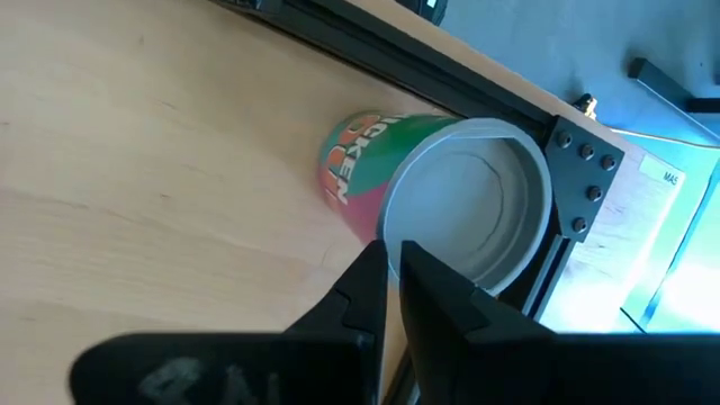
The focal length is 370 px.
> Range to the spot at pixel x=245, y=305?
about 7.5 inches
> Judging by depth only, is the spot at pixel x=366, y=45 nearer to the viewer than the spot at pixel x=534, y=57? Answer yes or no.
yes
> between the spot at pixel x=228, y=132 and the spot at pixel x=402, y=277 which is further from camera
the spot at pixel x=228, y=132
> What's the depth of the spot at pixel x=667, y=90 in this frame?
about 61.7 inches
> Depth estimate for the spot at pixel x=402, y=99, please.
about 7.6 inches
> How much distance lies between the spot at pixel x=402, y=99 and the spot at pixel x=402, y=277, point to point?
about 4.8 inches
